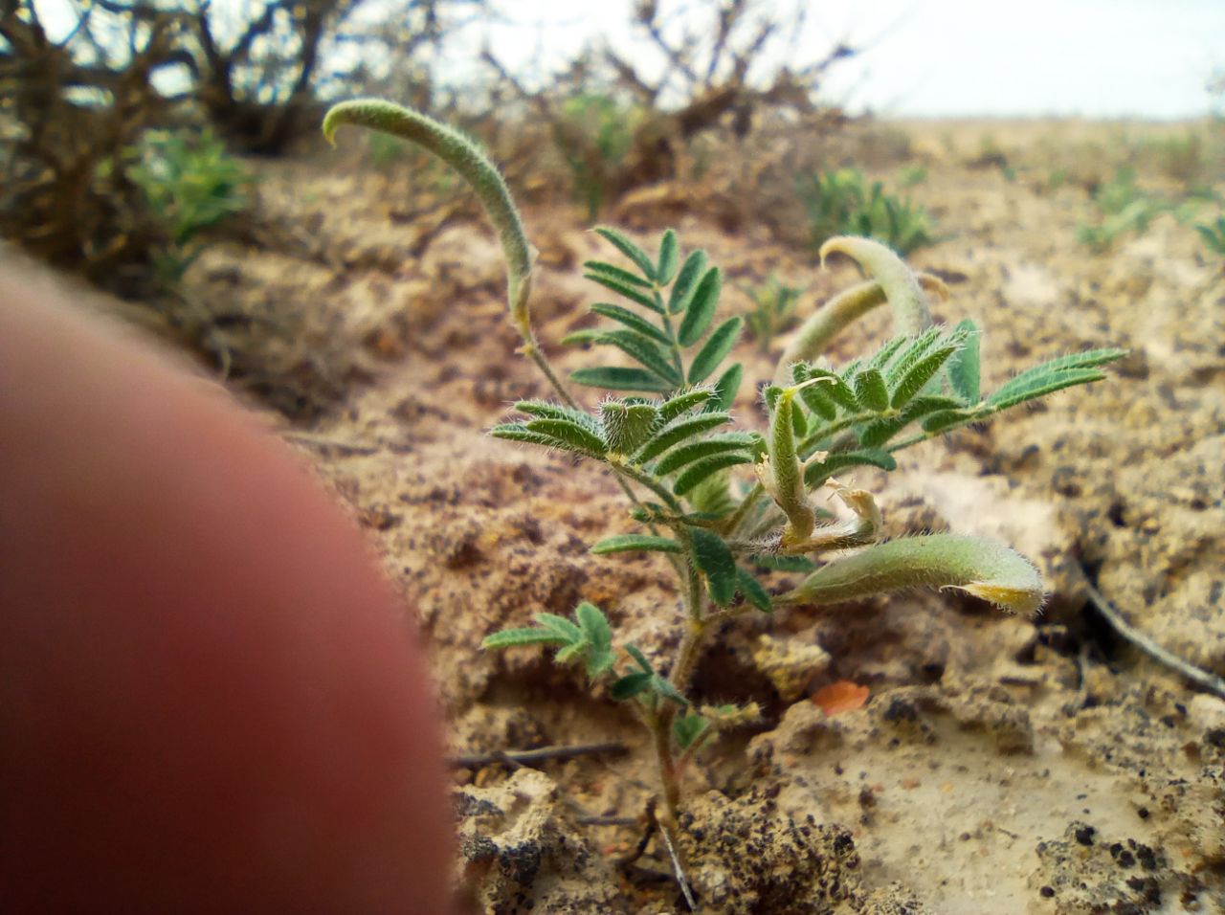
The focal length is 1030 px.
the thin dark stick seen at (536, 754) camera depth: 4.0 in.
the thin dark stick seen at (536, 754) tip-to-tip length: 0.7 in.
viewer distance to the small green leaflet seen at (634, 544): 3.3 in.
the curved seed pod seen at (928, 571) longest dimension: 0.7 in.
